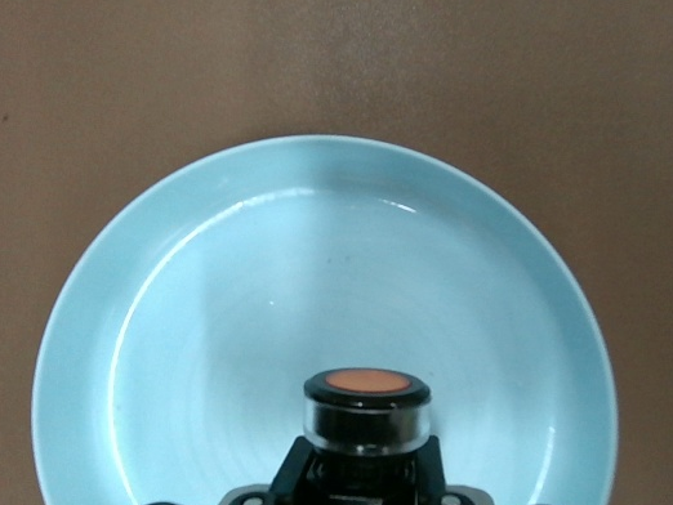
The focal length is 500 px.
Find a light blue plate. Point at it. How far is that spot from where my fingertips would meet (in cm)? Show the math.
Where the fingertips would meet: pixel (364, 481), depth ~ 16.4 cm
Light blue plate: pixel (284, 260), depth ~ 16.8 cm
Ahead = object depth - fingertip depth = 16.8 - 16.4 = 0.4 cm
Right of the fingertips ~ -2.7 cm
Down from the fingertips ~ -7.3 cm
Total distance = sqrt(ahead**2 + right**2 + down**2) = sqrt(0.4**2 + (-2.7)**2 + (-7.3)**2) = 7.8 cm
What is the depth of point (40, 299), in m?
0.176
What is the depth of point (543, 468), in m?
0.168
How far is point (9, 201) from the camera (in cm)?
17.4
